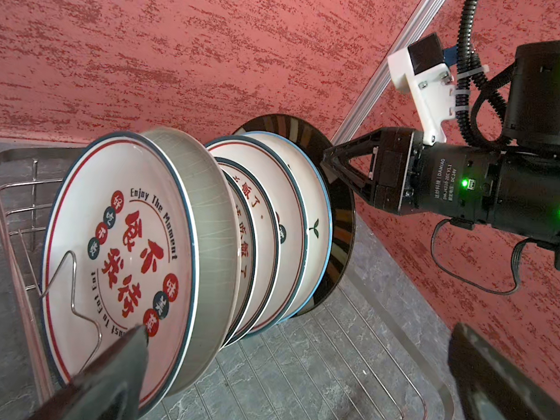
What sign is the red-character plate at 121,256's horizontal offset from centre if rightward counts as positive, negative or positive? -> negative
Which direction, right or left, would you tug the red-character plate at 121,256 to get it nearer the middle of the image? -> right
